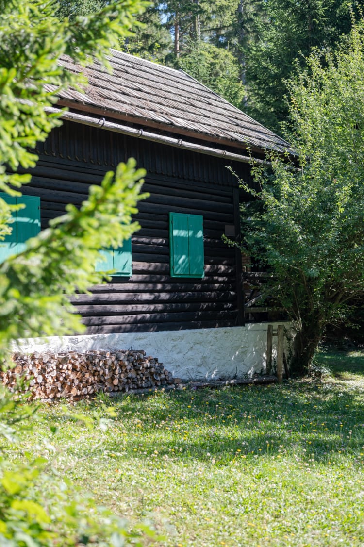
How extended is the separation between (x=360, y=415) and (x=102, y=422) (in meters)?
5.75

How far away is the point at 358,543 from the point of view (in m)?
3.63

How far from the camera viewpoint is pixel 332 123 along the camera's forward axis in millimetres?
10695

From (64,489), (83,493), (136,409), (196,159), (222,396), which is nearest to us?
(64,489)

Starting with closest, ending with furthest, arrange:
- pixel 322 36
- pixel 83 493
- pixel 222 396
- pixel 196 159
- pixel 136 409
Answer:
pixel 83 493 → pixel 136 409 → pixel 222 396 → pixel 196 159 → pixel 322 36

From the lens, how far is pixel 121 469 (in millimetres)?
4691

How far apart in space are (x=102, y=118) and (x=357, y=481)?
5876 mm

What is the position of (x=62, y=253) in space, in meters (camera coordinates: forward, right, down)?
(2.10, -0.48, -0.08)

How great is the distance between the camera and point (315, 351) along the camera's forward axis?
10875mm

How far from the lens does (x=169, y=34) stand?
2809 cm

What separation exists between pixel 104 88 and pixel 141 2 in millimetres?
6408

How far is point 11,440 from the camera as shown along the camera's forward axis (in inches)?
105

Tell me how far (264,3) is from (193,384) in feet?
74.3

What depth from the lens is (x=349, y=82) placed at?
1106cm

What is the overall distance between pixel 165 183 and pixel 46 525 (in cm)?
790

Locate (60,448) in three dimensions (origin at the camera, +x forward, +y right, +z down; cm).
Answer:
(514, -118, 171)

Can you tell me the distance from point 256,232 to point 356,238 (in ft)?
5.94

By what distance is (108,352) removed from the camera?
321 inches

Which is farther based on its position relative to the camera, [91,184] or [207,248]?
[207,248]

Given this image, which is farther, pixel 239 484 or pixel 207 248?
pixel 207 248

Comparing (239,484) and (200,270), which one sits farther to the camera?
(200,270)

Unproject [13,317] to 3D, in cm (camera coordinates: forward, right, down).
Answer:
(212, -68, 18)

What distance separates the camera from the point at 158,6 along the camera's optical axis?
86.6 ft
